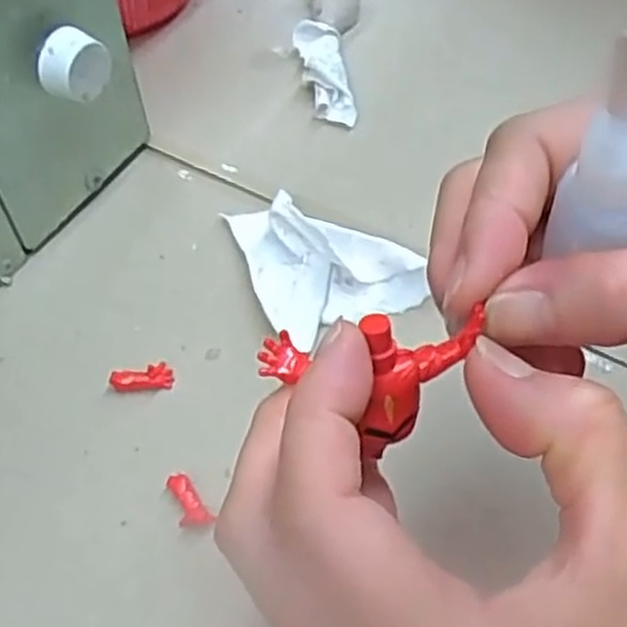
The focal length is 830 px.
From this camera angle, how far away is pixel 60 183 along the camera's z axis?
1.181ft

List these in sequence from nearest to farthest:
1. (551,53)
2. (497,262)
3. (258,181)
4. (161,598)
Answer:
(497,262) → (161,598) → (258,181) → (551,53)

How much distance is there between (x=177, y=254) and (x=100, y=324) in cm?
4.5

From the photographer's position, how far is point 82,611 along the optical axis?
10.90 inches

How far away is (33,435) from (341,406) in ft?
0.63

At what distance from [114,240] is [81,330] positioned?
0.05 m

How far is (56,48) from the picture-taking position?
308 millimetres

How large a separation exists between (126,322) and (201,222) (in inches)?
2.25

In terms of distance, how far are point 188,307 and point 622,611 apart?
0.23 metres

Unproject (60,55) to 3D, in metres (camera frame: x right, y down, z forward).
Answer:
(-0.091, -0.093, 0.308)

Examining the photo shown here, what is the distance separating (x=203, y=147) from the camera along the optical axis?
40.0 centimetres

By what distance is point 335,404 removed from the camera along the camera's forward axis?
16.1cm

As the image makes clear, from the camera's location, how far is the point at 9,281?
356 millimetres

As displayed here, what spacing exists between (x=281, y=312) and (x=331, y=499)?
197 mm

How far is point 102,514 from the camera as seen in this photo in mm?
295

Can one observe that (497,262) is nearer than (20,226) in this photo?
Yes

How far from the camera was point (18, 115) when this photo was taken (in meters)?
0.33

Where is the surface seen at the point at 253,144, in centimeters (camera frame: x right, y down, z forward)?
(-2.9, -8.0, 40.0)

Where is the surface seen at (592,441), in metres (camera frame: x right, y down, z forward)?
(0.054, 0.025, 0.157)

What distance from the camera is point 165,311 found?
1.139 ft

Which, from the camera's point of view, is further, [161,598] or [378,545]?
[161,598]

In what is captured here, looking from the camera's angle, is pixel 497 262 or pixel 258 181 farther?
pixel 258 181

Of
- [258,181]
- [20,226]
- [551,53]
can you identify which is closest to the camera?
[20,226]
